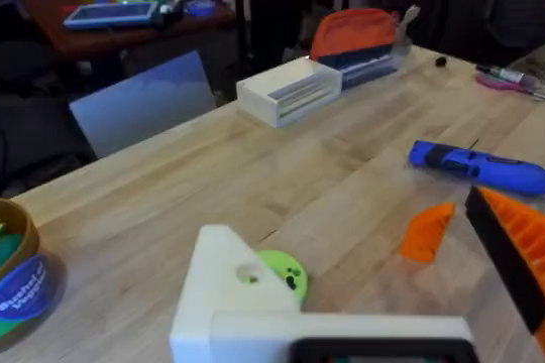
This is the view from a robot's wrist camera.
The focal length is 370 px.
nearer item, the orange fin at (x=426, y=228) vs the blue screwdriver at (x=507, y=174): The orange fin
